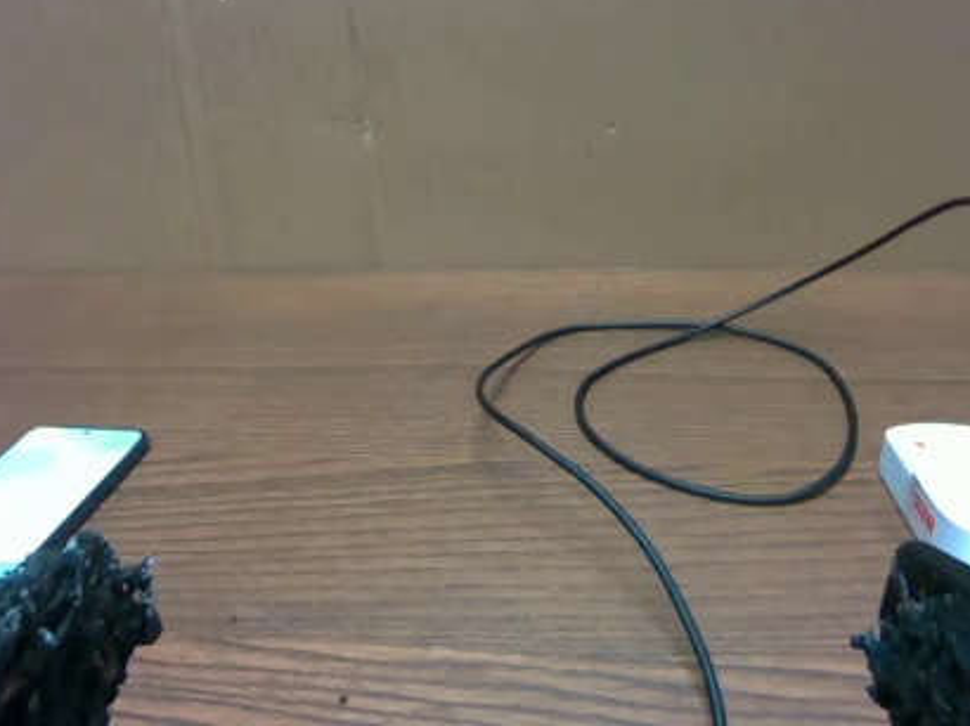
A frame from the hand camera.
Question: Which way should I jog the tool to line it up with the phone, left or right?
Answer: left

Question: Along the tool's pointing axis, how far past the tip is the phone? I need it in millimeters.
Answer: 233

